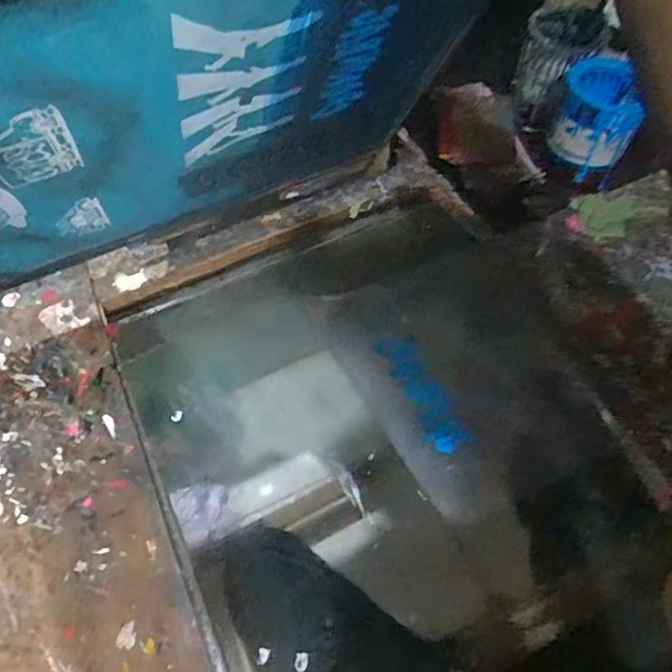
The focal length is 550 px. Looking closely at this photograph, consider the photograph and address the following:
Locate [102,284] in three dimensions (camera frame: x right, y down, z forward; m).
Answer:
(-0.398, -0.089, 0.942)

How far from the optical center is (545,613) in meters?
0.511

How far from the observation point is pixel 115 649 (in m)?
0.496

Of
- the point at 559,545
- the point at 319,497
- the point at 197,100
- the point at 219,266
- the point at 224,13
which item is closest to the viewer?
the point at 224,13

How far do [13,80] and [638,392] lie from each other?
0.644m

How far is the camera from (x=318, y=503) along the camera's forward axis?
3.630ft

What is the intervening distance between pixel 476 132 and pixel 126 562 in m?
0.663

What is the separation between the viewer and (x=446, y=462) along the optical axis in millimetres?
583

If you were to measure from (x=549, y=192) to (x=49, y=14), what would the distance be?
642mm

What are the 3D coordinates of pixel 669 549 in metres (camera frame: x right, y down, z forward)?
(0.319, 0.204, 0.527)

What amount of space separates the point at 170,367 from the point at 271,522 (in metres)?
0.380

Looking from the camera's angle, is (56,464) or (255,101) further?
(56,464)

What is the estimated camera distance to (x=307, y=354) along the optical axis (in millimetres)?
1204

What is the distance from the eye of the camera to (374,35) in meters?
0.407

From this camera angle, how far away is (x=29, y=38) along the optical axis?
0.270 m

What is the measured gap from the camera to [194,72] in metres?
0.360

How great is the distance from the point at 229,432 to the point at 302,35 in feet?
3.191

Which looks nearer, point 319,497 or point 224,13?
point 224,13

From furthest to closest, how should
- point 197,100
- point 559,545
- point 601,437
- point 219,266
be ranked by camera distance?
point 219,266, point 601,437, point 559,545, point 197,100

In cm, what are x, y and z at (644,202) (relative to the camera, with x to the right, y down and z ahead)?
(41.5, -17.9, 74.3)

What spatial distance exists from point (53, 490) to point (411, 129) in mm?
635

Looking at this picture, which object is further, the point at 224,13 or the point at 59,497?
the point at 59,497

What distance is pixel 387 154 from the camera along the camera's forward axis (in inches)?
35.57
